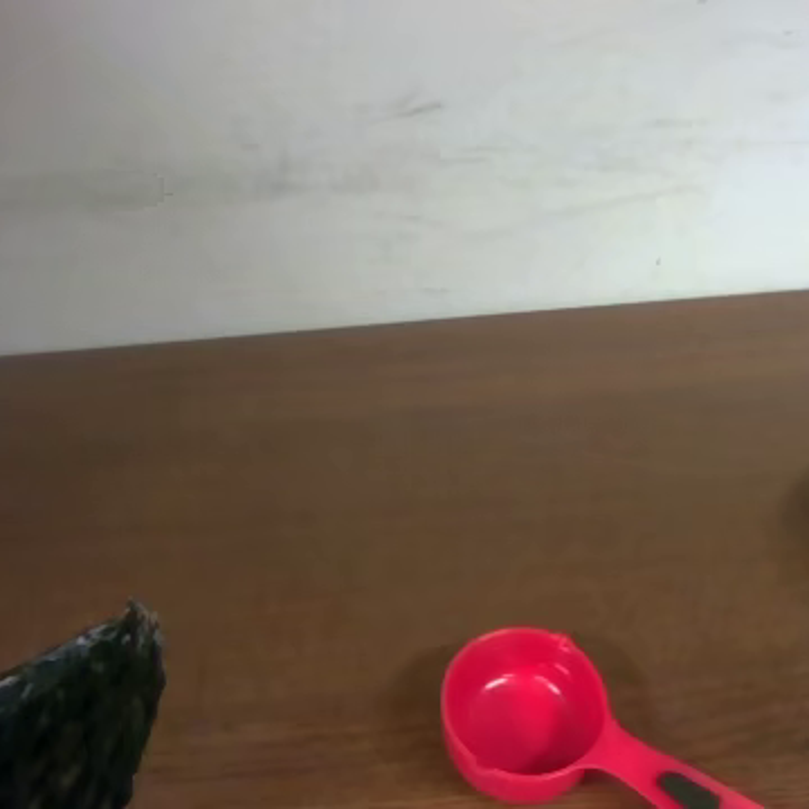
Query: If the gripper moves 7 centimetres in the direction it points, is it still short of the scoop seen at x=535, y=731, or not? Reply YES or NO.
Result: YES
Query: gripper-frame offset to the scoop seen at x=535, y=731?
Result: right 0.9 centimetres, down 15.5 centimetres, forward 11.8 centimetres
